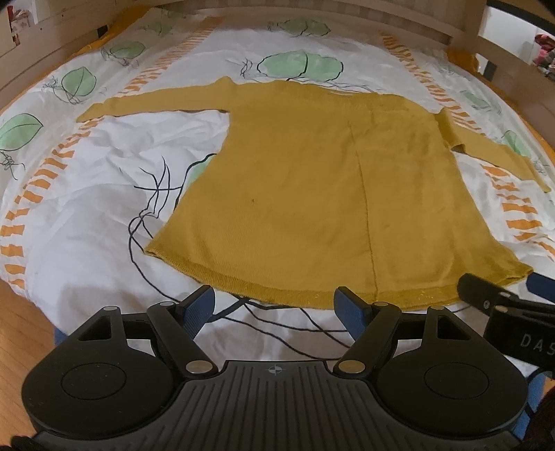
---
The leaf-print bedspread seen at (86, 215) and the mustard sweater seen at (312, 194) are 24.1 cm apart.
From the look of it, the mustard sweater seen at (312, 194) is 28.5 cm from the camera.
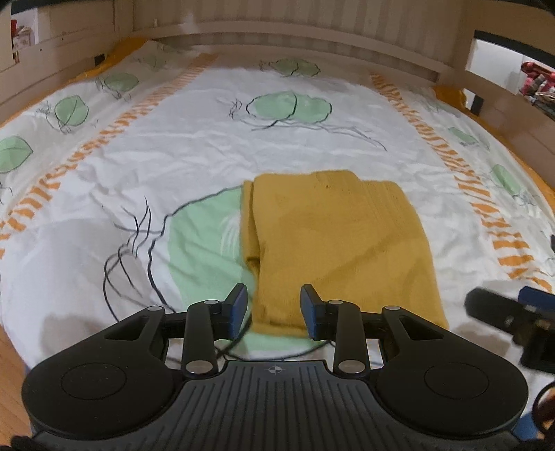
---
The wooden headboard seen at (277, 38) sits 104.6 cm from the camera.
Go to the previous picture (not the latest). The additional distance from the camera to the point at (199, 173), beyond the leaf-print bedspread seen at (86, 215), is 10.0 cm.
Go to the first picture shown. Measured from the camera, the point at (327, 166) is 31.5 cm away.
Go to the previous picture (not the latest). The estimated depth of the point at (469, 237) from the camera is 24.8 cm.
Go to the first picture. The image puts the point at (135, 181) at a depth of 29.4 cm.
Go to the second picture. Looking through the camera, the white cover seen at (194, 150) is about 42.5 cm away.
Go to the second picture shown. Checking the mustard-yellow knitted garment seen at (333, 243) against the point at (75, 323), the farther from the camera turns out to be the mustard-yellow knitted garment seen at (333, 243).
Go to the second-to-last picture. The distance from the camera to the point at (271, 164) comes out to 31.3 cm.
